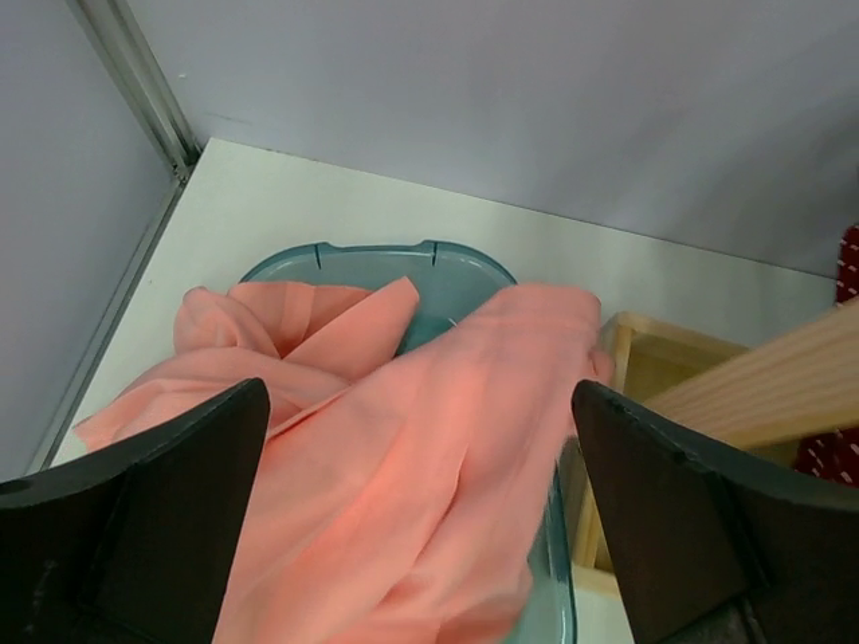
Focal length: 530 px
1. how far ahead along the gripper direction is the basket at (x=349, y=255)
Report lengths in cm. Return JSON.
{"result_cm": 27.2}
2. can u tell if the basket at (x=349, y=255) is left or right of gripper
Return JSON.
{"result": "left"}
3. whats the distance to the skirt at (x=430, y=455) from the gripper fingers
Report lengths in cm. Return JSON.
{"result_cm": 23.7}
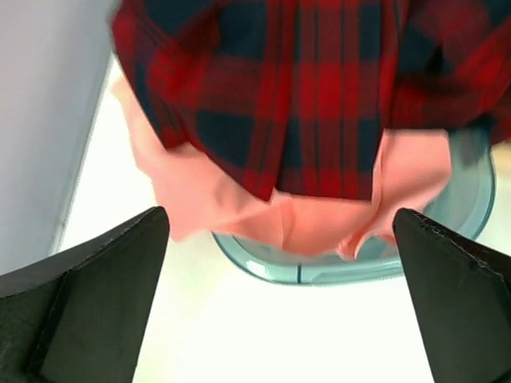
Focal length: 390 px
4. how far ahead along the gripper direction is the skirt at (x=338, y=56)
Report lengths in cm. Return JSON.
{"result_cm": 16.5}
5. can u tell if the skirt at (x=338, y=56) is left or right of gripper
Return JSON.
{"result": "right"}
